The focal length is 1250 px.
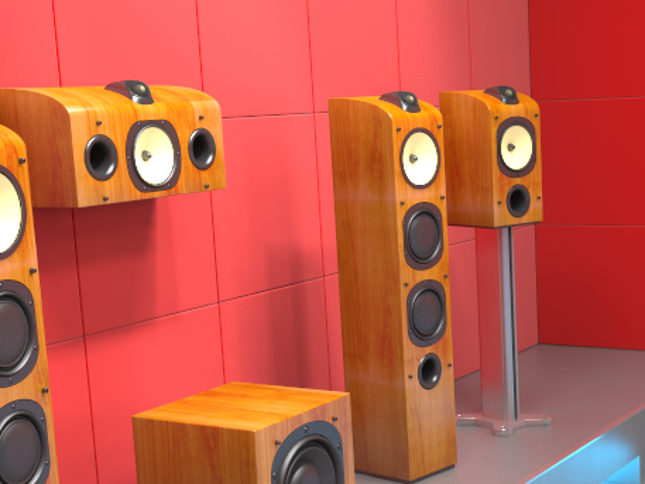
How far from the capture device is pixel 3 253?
2173 millimetres

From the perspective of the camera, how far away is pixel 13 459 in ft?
7.14

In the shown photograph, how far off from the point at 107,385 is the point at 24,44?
84 centimetres

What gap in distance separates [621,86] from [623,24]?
235mm

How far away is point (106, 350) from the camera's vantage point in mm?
3139

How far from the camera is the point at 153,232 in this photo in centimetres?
327

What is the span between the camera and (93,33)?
3.10 meters

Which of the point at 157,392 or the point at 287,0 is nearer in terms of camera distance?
the point at 157,392

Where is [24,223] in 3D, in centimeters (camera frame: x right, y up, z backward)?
(-51, 3, -222)

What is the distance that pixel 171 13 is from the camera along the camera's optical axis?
3.32 meters

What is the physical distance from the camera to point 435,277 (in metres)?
3.39

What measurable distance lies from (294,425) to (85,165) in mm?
718

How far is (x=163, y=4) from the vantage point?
3.29 meters

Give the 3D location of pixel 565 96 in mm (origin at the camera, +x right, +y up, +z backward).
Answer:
(965, 578, -4952)

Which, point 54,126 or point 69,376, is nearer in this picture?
point 54,126

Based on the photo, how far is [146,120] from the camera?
3.00m

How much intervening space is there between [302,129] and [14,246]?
1.69 meters

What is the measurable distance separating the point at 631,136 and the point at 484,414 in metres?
1.46

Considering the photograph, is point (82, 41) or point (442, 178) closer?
point (82, 41)

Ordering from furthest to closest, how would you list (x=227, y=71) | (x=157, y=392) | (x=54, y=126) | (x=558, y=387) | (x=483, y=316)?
(x=558, y=387), (x=483, y=316), (x=227, y=71), (x=157, y=392), (x=54, y=126)

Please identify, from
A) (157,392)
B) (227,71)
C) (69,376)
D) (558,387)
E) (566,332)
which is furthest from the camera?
(566,332)

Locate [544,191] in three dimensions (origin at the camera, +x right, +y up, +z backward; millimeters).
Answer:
(901, 208, -5053)

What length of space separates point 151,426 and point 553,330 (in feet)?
8.73
